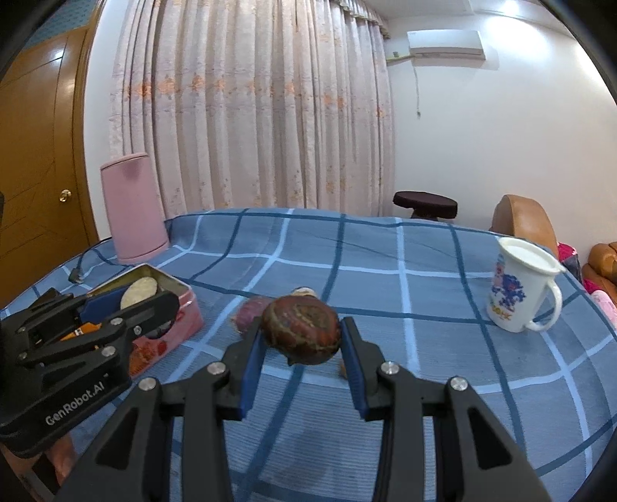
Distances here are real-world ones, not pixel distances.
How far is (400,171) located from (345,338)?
2647 millimetres

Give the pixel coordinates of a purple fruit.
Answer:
(247, 315)

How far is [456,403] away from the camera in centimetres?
5.4

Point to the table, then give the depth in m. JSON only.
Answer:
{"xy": [386, 251], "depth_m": 0.373}

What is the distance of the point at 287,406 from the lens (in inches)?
6.43

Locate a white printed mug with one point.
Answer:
[519, 286]

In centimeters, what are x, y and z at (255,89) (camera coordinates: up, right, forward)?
(102.5, -26.5, 108.7)

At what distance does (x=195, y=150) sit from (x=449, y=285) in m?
1.182

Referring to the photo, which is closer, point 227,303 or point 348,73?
point 227,303

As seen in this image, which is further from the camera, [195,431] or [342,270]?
[342,270]

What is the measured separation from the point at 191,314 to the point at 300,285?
6.04 inches

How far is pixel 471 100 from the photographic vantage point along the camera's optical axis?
4.667 ft

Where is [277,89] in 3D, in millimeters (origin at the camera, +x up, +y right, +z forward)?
(1094, -150, 1175)

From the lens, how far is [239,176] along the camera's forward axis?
49.25 inches

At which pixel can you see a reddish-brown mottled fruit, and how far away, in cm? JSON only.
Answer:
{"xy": [301, 328], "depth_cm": 9.6}

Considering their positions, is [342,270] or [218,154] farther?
[218,154]

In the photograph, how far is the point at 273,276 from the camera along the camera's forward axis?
34.5 cm

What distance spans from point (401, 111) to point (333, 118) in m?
1.079

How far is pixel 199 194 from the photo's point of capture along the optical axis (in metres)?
1.090

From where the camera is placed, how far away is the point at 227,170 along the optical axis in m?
1.177

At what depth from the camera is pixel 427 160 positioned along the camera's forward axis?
6.741 ft
